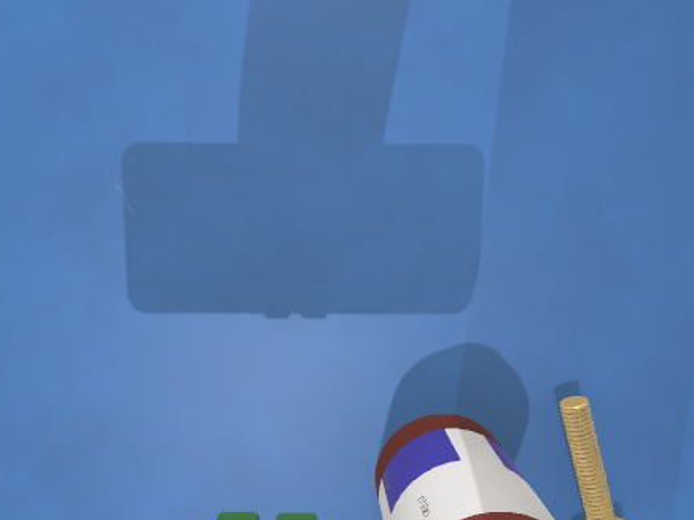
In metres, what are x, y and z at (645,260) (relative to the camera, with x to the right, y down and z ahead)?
(0.105, 0.000, 0.236)

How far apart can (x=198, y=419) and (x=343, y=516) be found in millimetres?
66

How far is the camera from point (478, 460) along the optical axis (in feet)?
0.652

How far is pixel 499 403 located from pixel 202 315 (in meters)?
0.113

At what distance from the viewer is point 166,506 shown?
0.777 ft

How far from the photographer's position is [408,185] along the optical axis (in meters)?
0.228

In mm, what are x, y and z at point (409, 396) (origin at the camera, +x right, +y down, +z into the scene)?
(23, 50, 237)

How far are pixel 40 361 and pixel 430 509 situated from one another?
14.6 cm

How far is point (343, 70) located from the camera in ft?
0.729

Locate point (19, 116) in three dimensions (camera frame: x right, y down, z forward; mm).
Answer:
(-110, -48, 217)

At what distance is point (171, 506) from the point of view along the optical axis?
237mm

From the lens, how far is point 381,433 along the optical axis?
9.38 inches

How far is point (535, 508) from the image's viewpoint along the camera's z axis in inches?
6.92

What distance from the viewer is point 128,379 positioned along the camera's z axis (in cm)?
23.0

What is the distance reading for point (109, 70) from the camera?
21.7 cm
